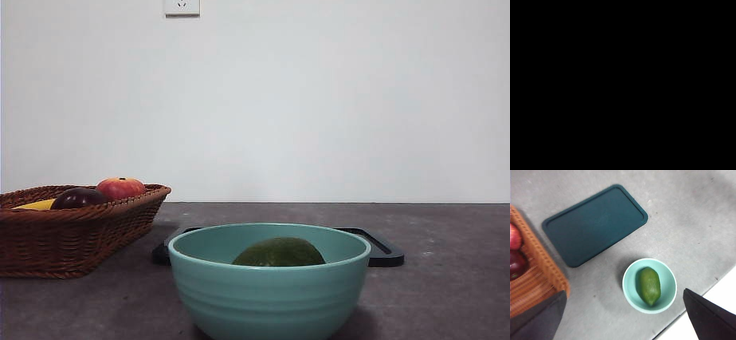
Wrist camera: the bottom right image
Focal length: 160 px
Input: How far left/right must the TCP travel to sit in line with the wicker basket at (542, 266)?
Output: Left 7.4 inches
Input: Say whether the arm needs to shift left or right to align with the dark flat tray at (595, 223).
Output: Left
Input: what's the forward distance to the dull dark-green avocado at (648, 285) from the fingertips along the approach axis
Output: About 8.2 inches
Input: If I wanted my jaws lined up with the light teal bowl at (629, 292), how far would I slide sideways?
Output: Right 0.3 inches
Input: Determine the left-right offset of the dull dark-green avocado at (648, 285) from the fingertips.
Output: Right 2.0 inches
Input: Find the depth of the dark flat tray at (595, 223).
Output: About 17.8 inches
